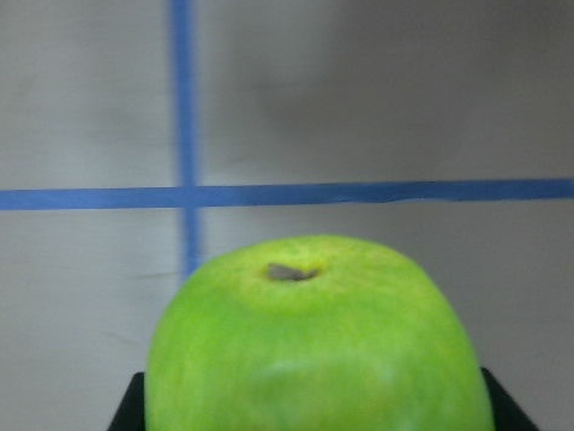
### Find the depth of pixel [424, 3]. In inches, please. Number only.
8.3

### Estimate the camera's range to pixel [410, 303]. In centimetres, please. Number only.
15.8

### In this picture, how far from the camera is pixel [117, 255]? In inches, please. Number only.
9.9

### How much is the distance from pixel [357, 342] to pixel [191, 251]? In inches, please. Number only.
5.1

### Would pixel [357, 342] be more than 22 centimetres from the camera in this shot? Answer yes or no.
no

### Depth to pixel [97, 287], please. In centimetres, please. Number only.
25.7

